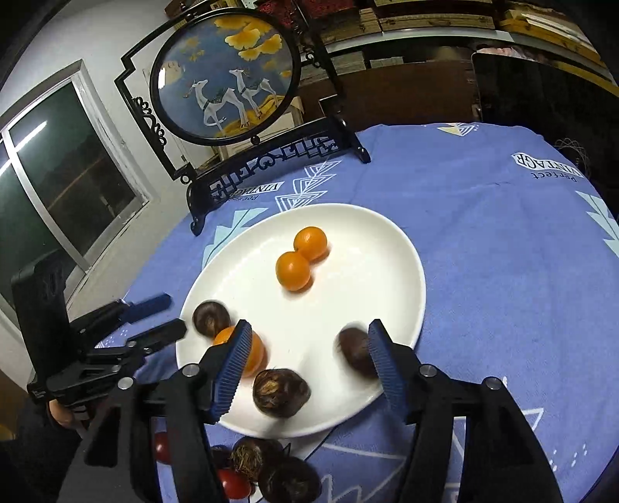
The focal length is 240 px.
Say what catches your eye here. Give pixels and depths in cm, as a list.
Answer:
- blue patterned tablecloth [484, 232]: 20.9 cm
- black carved stand [226, 77]: 32.9 cm

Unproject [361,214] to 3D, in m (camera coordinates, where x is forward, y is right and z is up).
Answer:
(0.248, 0.054, 0.052)

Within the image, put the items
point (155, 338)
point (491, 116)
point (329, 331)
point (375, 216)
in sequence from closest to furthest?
1. point (155, 338)
2. point (329, 331)
3. point (375, 216)
4. point (491, 116)

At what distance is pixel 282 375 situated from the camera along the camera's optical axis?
0.535 feet

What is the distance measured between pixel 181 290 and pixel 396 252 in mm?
321

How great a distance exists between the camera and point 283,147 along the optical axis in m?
0.45

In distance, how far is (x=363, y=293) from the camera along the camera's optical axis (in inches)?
8.41

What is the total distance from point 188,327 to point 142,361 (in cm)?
10.1

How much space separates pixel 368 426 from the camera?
140mm

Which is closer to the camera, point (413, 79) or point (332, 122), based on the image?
point (332, 122)

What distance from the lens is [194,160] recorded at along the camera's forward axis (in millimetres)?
1286

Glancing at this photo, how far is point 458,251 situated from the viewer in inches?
8.27

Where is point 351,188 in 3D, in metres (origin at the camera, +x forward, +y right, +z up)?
(0.365, 0.064, 0.120)

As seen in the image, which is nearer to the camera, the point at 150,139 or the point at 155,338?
the point at 155,338

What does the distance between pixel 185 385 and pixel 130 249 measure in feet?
4.43

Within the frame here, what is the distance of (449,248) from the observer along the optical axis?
0.22 m

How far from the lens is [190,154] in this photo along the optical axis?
1.25 meters

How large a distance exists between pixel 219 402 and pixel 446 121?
3.912 feet
